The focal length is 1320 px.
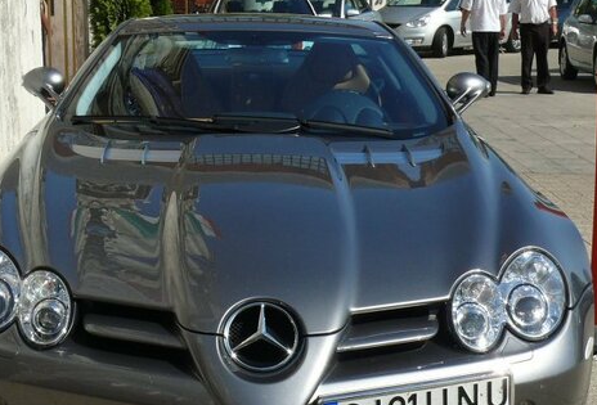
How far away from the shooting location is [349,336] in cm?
354

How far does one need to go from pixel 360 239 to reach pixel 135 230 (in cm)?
67

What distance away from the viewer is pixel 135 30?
5853 millimetres

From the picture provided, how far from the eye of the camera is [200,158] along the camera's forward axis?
14.5 feet

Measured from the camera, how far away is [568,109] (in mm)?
15912

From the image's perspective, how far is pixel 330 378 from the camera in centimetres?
346

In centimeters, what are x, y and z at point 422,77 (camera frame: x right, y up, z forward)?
(51, 52, 549)

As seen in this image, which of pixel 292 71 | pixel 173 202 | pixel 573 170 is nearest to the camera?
pixel 173 202

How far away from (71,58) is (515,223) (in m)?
14.0

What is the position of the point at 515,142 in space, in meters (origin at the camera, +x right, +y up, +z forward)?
(2.09, 0.58, 12.81)

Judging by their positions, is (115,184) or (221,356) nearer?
(221,356)

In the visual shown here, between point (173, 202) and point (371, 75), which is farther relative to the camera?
point (371, 75)

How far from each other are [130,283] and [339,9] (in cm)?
1961

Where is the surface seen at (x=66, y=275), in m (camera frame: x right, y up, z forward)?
(-0.65, -0.21, 3.69)

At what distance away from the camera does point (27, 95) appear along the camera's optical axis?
9.03 metres

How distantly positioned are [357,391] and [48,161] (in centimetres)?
161

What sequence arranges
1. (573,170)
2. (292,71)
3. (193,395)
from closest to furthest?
(193,395), (292,71), (573,170)

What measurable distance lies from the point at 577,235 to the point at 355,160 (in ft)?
2.56

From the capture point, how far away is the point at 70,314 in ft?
11.9

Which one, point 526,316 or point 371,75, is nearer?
point 526,316

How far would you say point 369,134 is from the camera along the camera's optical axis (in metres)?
4.93

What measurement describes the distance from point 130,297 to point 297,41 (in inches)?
87.0

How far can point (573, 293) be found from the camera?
390cm
